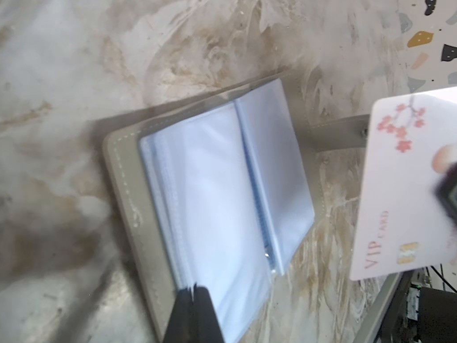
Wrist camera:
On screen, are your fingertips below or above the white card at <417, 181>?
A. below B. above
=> A
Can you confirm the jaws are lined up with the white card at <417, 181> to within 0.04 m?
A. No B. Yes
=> A
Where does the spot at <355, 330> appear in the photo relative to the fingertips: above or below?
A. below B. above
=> A
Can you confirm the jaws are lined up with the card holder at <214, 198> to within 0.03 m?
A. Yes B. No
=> A
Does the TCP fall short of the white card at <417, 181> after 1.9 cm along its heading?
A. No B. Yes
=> B
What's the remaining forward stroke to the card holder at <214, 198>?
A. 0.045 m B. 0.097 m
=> A
